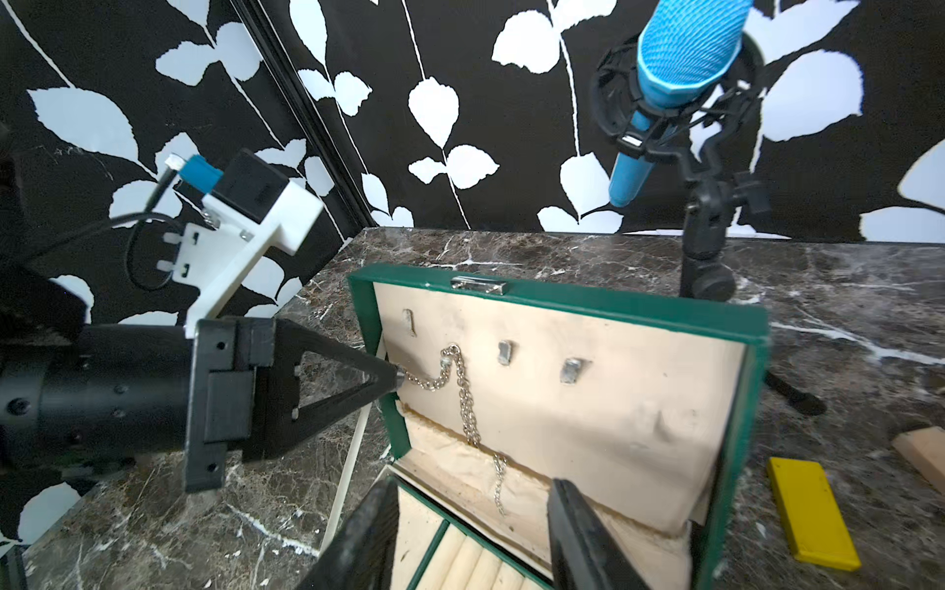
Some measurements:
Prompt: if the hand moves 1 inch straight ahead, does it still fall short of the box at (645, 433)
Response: yes

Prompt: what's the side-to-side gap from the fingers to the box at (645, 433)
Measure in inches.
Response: 3.3 inches to the right

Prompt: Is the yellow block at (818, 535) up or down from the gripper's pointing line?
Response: down

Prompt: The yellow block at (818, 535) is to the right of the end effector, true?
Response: yes

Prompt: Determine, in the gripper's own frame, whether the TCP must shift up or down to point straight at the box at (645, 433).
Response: down

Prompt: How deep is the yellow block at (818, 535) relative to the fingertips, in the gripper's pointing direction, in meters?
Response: ~0.067 meters

